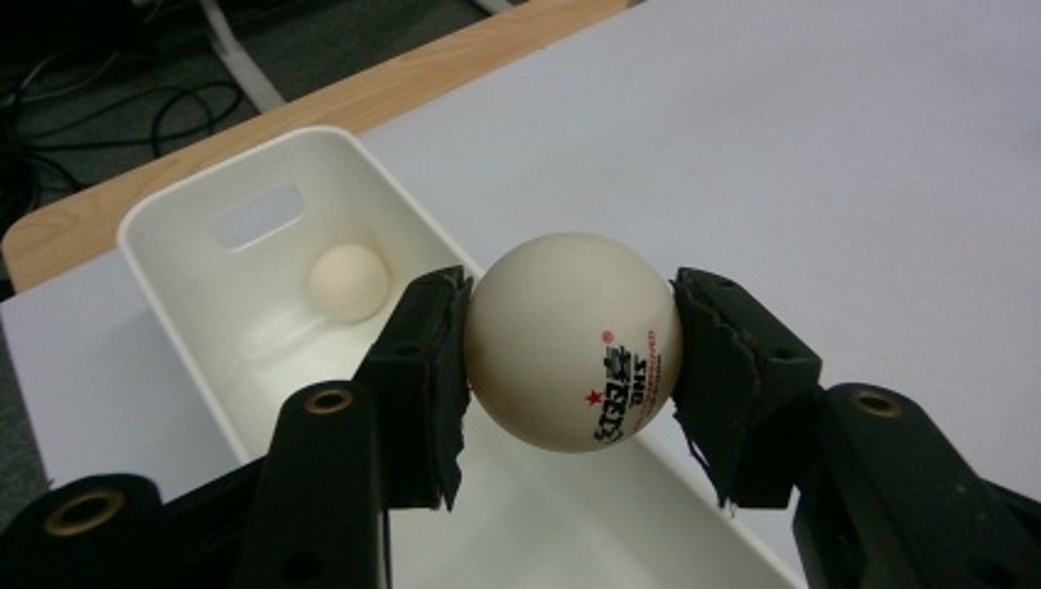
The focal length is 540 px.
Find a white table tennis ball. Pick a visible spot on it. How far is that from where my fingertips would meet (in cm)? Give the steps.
Where the fingertips would meet: at (566, 330), depth ≈ 11.4 cm
White table tennis ball: at (349, 281), depth ≈ 26.6 cm
Forward = object depth - fingertip depth = 26.6 - 11.4 = 15.2 cm
Right of the fingertips ≈ -9.5 cm
Down from the fingertips ≈ -1.5 cm
Straight-line distance = √(forward² + right² + down²) = √(15.2² + (-9.5)² + (-1.5)²) = 18.0 cm
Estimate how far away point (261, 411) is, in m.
0.255
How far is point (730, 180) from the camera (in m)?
0.350
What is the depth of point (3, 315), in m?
0.296
